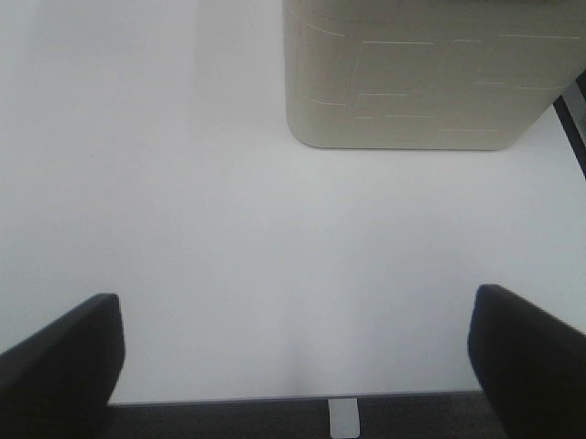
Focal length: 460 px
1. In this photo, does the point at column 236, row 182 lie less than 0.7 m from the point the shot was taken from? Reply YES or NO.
YES
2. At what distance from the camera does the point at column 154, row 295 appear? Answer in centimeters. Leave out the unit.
33.9
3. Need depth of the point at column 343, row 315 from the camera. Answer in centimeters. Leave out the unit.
34.0
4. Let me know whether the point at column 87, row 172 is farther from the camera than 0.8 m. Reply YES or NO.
NO
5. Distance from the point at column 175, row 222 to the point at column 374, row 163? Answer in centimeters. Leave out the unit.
18.0
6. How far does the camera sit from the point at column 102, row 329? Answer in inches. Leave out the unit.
4.2
